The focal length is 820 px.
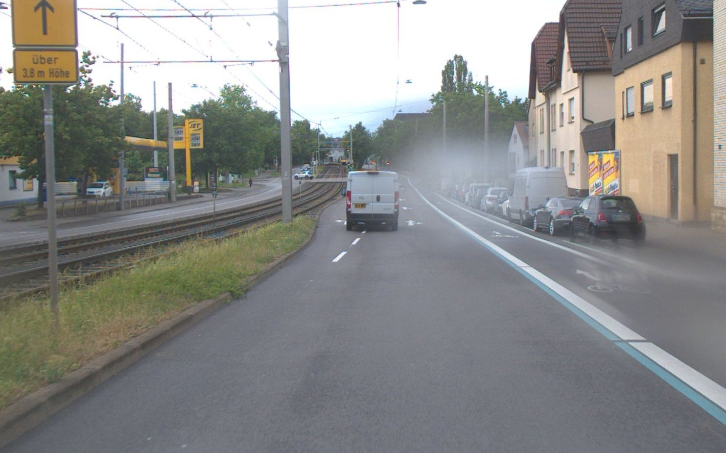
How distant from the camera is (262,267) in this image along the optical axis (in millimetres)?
15543

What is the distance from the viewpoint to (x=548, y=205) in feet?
97.8

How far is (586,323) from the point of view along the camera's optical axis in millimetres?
9757

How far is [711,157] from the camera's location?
3048 centimetres

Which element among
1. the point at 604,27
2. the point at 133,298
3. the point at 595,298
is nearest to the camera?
the point at 133,298

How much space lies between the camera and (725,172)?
2644cm

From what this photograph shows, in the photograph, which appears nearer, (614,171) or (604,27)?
(614,171)

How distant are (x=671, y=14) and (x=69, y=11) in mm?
28094

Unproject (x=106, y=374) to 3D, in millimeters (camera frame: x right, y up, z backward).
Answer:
(-2031, -1112, -6702)

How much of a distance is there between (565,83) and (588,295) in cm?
4343

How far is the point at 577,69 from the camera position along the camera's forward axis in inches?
1925

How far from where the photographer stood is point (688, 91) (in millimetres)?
30346

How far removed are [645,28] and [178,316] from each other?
30597mm

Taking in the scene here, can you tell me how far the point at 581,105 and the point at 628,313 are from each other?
4090 cm

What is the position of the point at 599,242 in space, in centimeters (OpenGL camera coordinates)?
(707, -45, -2447)

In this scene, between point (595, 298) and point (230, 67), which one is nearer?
point (595, 298)

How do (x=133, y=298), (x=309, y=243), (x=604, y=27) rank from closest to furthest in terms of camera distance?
(x=133, y=298), (x=309, y=243), (x=604, y=27)

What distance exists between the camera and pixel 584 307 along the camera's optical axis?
1109 cm

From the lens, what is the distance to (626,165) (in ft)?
128

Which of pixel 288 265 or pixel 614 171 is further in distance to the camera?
pixel 614 171

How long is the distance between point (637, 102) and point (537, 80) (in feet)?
86.0

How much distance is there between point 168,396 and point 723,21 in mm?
25087

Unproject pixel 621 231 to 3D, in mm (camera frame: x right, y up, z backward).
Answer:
(7690, -137, -24216)
